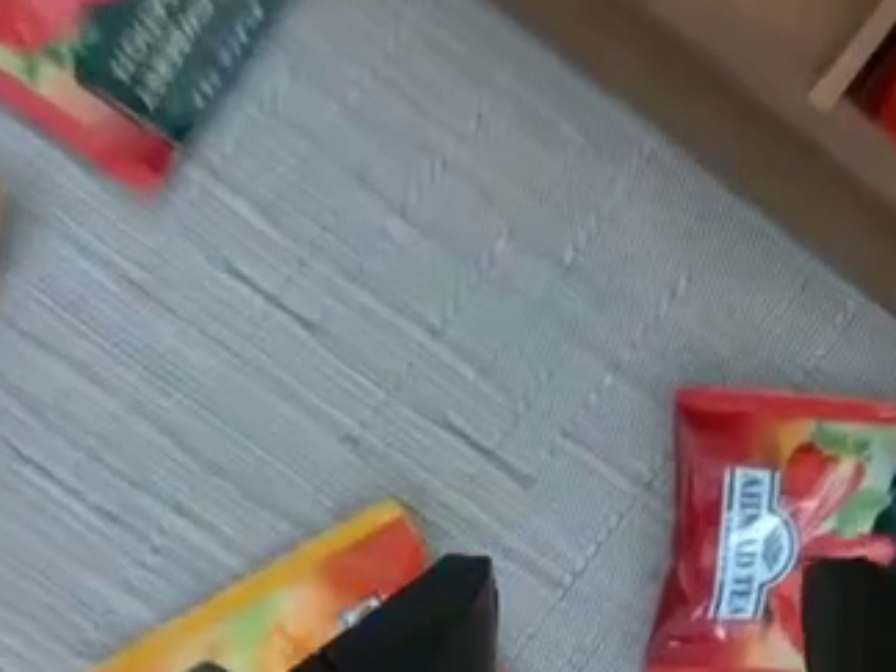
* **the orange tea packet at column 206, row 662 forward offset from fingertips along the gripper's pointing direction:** 6.6 cm
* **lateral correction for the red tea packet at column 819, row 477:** Right
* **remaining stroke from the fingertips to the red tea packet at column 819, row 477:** 8.4 cm
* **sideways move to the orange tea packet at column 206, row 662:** Left 8.7 cm
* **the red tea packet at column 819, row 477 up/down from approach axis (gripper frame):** Down 2.4 cm
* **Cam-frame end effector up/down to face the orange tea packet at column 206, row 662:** Down
